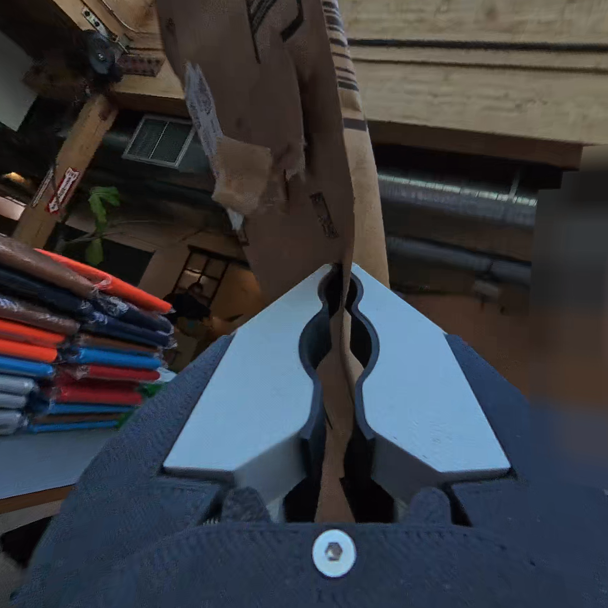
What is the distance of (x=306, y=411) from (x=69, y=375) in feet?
3.905

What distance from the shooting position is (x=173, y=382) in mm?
86

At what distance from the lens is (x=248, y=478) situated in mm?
67

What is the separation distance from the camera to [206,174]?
3442mm

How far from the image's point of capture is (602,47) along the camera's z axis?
184.2 centimetres

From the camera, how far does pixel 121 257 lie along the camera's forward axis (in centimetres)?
452.9

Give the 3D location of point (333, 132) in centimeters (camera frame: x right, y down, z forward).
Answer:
(1.1, -6.1, 12.8)

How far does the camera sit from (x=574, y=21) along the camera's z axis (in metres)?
1.969

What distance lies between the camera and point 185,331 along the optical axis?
410.6 centimetres

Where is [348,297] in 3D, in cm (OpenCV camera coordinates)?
(1.6, -0.2, 12.4)

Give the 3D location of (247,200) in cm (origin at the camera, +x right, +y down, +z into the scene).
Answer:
(-2.4, -4.8, 17.2)

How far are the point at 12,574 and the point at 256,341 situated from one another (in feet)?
7.669

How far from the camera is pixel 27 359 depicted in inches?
39.27

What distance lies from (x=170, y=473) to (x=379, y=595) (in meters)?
0.040

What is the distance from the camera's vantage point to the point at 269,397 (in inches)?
3.15

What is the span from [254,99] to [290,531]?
0.524ft

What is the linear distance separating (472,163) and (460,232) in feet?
1.602

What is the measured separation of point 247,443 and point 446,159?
2.806 m
